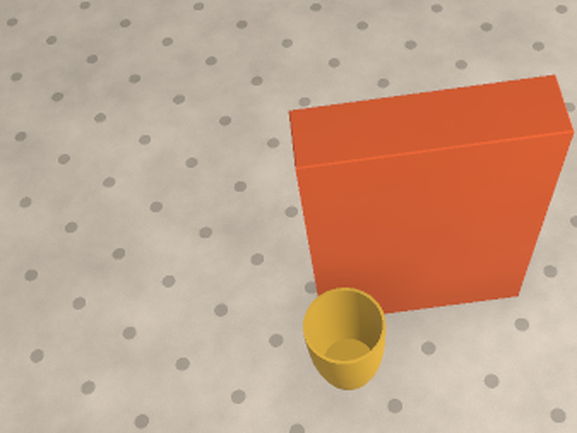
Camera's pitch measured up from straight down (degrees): 32
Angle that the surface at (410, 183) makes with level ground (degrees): 90
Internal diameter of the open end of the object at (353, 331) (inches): 1.8
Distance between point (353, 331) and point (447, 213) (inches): 4.9
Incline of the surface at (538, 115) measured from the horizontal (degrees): 0
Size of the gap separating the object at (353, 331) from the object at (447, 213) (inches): 0.3
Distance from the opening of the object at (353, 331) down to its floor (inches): 2.4
